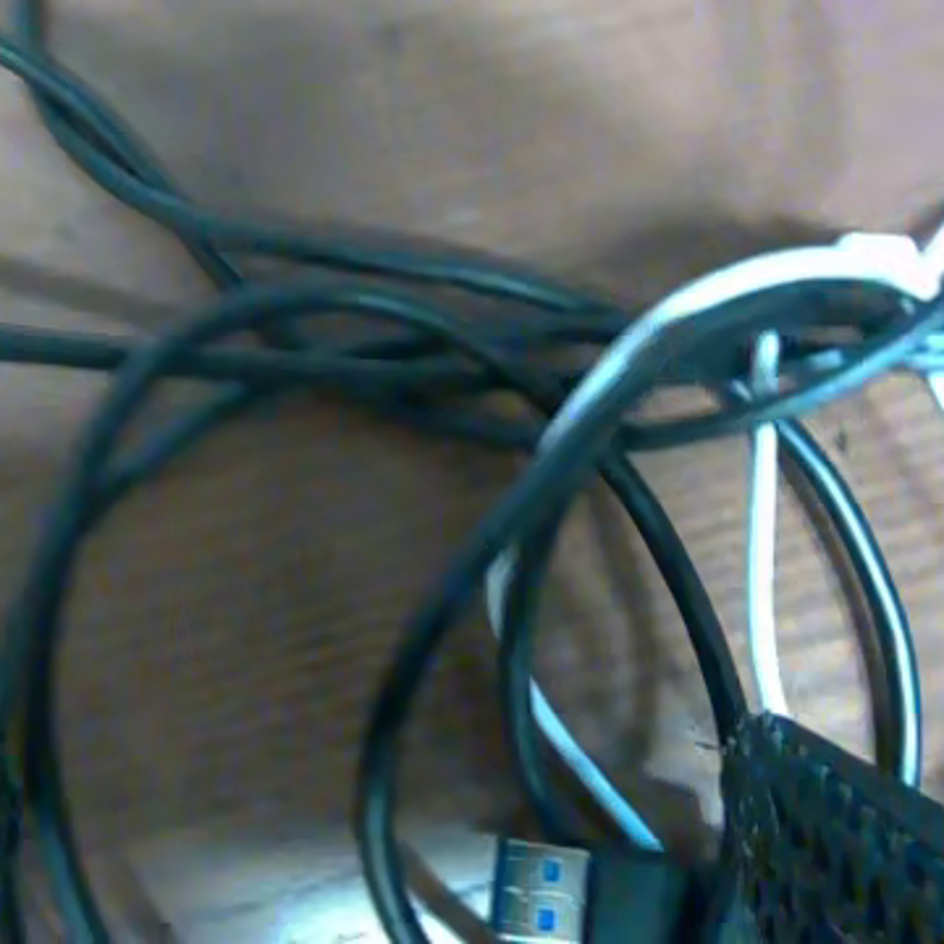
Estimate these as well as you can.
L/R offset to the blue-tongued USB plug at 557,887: 3 cm to the right
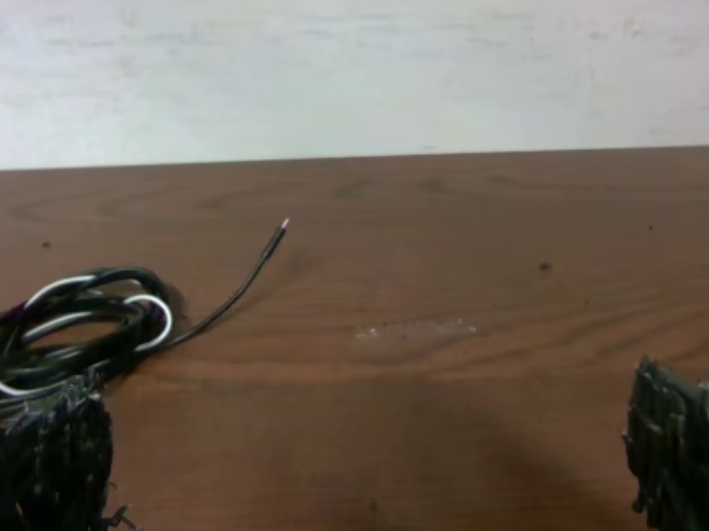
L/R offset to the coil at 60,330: 21 cm to the left
